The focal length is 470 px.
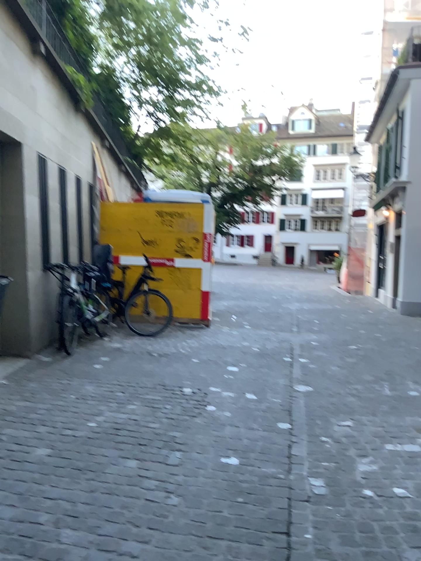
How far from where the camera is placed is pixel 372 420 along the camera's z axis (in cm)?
360

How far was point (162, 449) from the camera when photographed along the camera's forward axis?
9.71 feet

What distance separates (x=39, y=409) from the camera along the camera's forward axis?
3.56m

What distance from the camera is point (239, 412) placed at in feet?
12.3

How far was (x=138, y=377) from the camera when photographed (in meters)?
4.56

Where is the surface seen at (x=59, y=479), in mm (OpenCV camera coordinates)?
(-806, 1102, 2500)

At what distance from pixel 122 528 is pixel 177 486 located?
0.45 metres

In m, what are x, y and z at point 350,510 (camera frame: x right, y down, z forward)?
(0.71, 1.19, 2.35)

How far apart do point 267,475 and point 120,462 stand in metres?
0.86

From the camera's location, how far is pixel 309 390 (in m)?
4.37

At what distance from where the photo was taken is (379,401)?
404 centimetres

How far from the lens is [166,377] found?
461 cm

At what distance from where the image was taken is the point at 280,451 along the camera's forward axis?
304 cm

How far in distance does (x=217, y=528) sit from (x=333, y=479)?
83 cm

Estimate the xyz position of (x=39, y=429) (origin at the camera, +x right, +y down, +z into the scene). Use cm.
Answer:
(-116, 105, 317)
